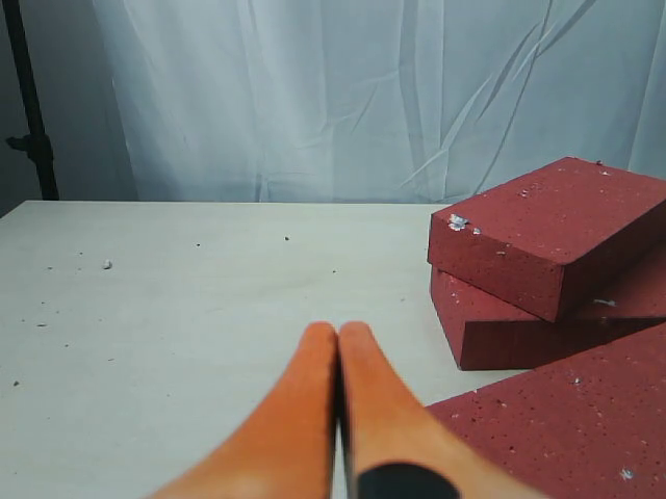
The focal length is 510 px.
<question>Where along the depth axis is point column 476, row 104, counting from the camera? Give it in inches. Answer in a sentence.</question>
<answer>Point column 476, row 104 sits 27.6 in from the camera.</answer>
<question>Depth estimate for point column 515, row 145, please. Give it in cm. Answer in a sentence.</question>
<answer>From the viewpoint of this photo, point column 515, row 145 is 72.4 cm away.</answer>
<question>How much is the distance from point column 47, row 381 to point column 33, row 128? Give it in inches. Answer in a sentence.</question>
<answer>As the crow flies, point column 47, row 381 to point column 33, row 128 is 17.3 in.</answer>
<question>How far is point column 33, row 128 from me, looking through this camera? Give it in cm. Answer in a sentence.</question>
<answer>The distance between the lens and point column 33, row 128 is 70.3 cm.</answer>
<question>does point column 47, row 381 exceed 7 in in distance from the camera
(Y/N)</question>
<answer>Y</answer>
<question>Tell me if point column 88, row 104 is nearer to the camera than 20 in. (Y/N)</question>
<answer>N</answer>
